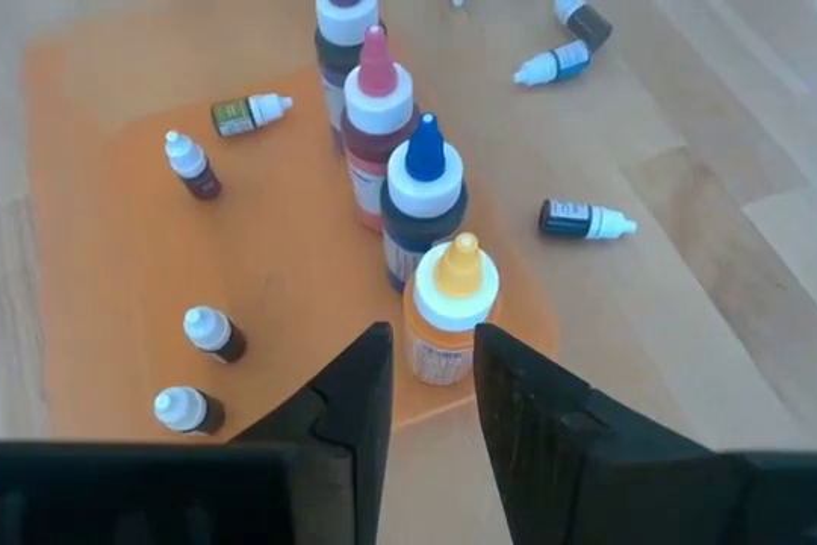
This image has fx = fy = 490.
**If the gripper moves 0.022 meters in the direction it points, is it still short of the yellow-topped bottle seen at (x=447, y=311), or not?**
yep

